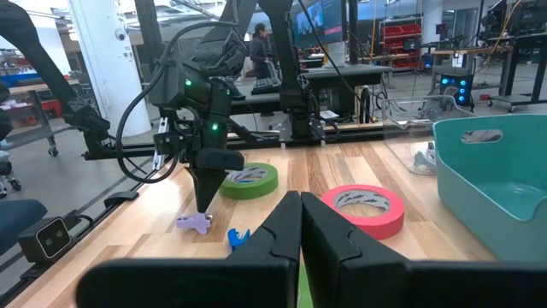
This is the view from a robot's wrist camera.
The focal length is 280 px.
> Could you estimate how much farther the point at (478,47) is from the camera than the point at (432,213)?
It's 326cm farther away.
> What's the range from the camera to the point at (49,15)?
Roughly 403cm from the viewpoint.
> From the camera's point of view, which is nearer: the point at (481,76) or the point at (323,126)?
The point at (323,126) is closest.
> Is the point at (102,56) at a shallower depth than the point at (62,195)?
no
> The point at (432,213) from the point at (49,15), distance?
Close to 549cm.
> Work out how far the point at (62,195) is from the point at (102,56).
Somewhere around 198cm.
